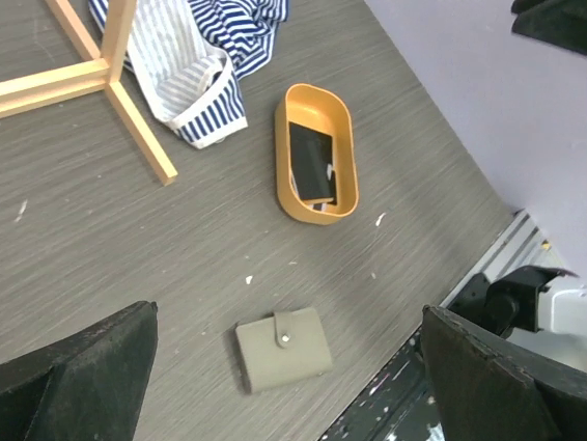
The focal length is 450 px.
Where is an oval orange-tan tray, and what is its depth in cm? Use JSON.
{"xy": [312, 108], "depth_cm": 64.0}
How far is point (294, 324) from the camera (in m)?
0.510
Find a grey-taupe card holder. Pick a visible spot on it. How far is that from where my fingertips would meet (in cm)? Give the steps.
Where the fingertips would meet: pixel (287, 305), depth ≈ 14.9 cm
Grey-taupe card holder: pixel (281, 341), depth ≈ 49.3 cm
Ahead = object depth - fingertip depth = 49.3 - 14.9 = 34.4 cm
Right of the fingertips ≈ -1.3 cm
Down from the fingertips ≈ 8.1 cm
Straight-line distance = √(ahead² + right² + down²) = √(34.4² + (-1.3)² + 8.1²) = 35.4 cm
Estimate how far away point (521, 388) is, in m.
0.082
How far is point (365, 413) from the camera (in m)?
0.543
